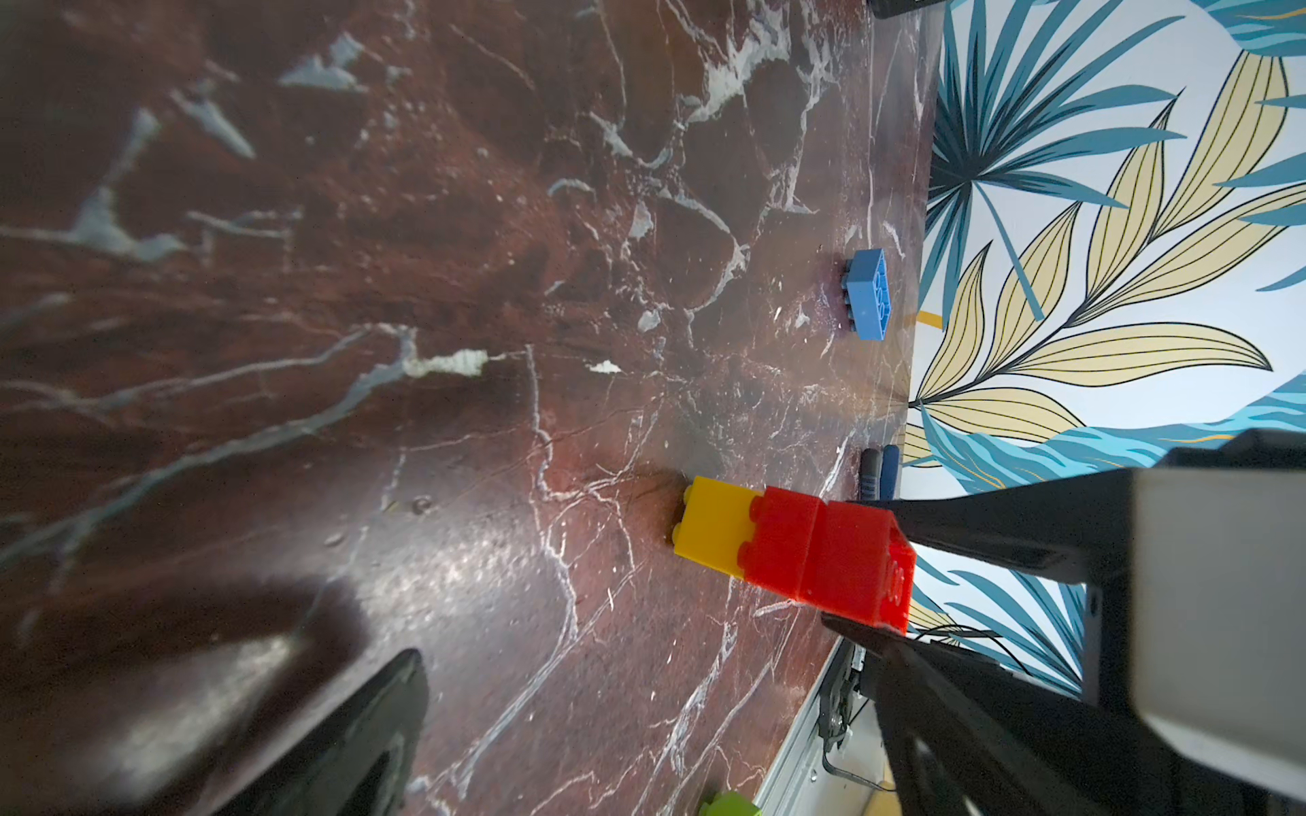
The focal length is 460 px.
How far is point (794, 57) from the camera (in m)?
0.243
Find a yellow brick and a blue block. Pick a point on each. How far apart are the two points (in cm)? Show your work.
Yellow brick: pixel (714, 528), depth ≈ 17.6 cm
Blue block: pixel (868, 276), depth ≈ 33.6 cm
Offset in the image plane ≈ 18.9 cm
Depth offset = 33.6 - 17.6 = 16.0 cm
Straight-line distance = √(offset in the image plane² + depth offset²) = √(18.9² + 16.0²) = 24.8 cm
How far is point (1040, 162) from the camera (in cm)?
58.0
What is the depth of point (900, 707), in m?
0.085
